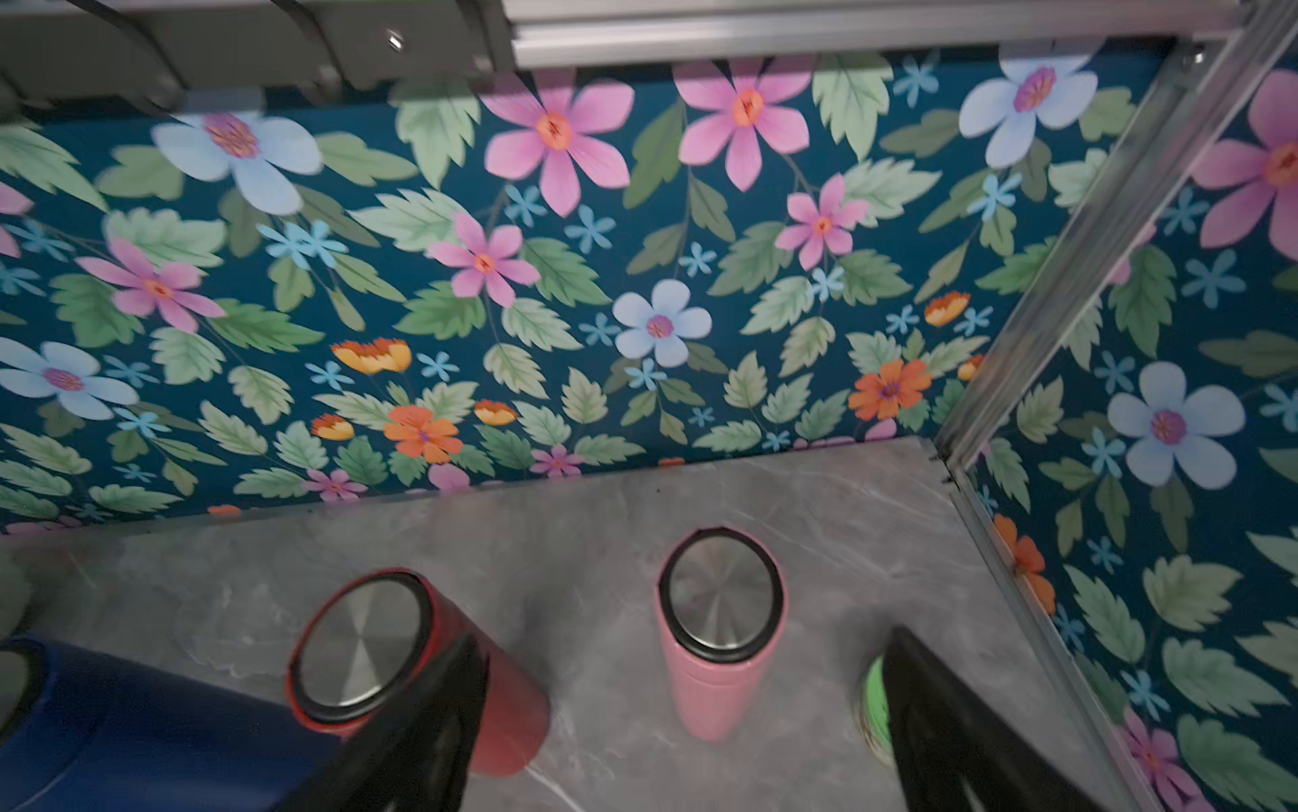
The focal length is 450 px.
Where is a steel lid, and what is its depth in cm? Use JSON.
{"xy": [723, 596], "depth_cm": 21.1}
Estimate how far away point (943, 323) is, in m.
0.427
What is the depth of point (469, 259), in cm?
34.1
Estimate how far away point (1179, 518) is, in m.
0.339
